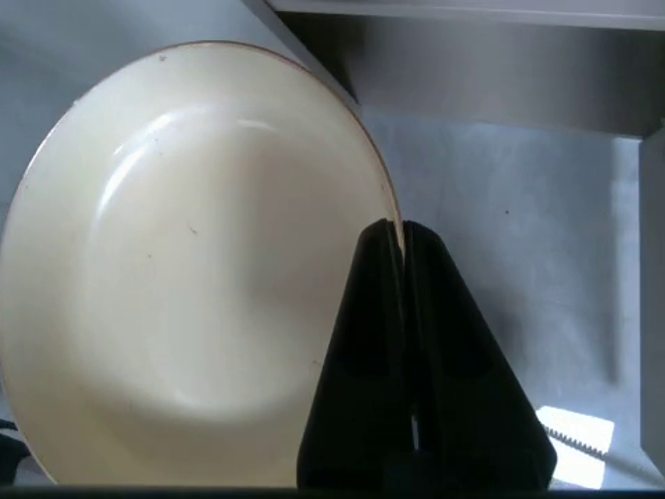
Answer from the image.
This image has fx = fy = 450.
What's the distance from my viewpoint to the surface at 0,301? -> About 16 centimeters.
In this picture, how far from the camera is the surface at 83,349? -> About 17 centimeters.
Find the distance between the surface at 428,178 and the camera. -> About 75 centimeters.
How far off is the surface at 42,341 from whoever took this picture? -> About 16 centimeters.
